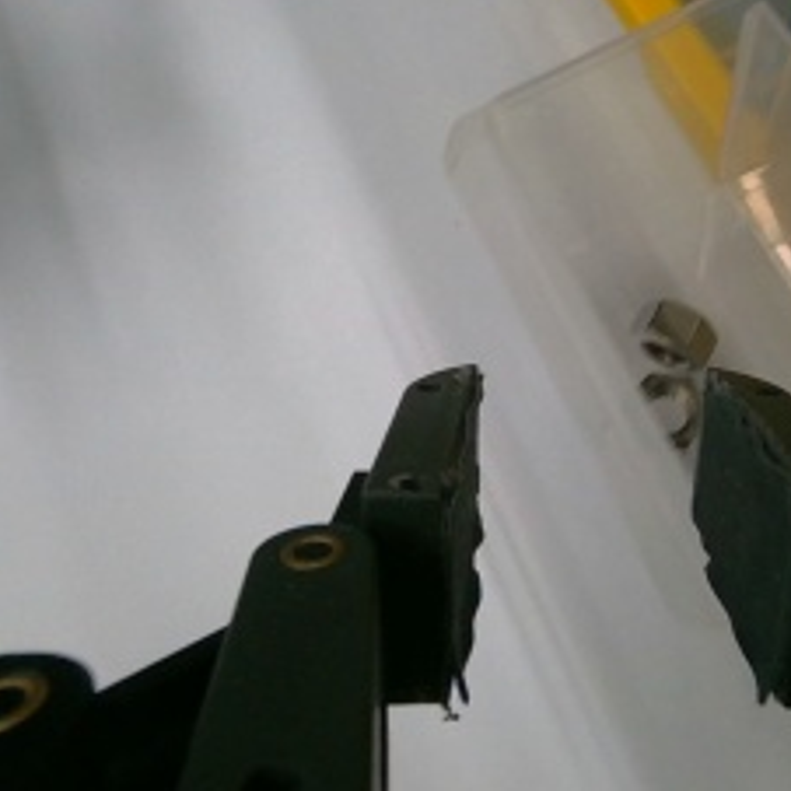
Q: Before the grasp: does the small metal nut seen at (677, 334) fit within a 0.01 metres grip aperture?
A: No.
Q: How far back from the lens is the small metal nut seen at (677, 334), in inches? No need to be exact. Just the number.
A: 10
